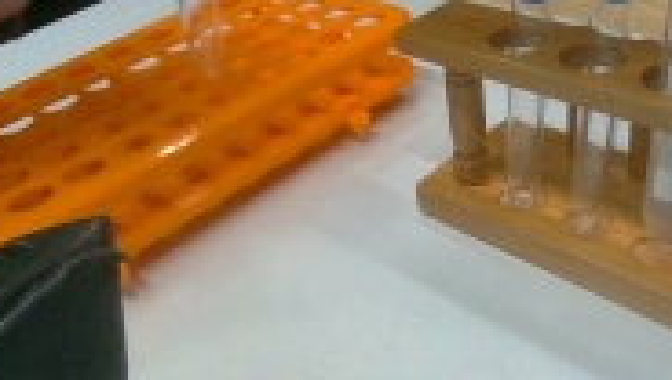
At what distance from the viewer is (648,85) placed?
239 millimetres

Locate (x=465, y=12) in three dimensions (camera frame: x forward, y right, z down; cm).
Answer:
(29.5, 4.9, -6.6)

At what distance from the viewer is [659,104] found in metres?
0.222

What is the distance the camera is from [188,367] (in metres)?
0.293

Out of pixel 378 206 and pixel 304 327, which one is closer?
pixel 304 327

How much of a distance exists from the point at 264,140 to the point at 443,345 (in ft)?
0.476

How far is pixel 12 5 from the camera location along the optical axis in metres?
0.285

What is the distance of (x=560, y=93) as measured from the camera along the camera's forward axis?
0.247 meters

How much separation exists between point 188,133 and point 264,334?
93mm

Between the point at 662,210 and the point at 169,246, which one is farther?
the point at 169,246

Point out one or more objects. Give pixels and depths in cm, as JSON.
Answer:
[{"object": "orange rack", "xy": [147, 111], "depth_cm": 36.8}]

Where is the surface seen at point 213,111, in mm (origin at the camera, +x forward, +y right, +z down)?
(351, -51, -34)

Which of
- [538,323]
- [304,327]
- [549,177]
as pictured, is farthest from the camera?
[549,177]

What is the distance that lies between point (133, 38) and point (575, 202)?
255 millimetres

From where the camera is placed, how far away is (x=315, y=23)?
1.346 ft

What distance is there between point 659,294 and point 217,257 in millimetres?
180

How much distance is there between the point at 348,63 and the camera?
0.379m

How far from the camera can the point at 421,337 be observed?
282 millimetres
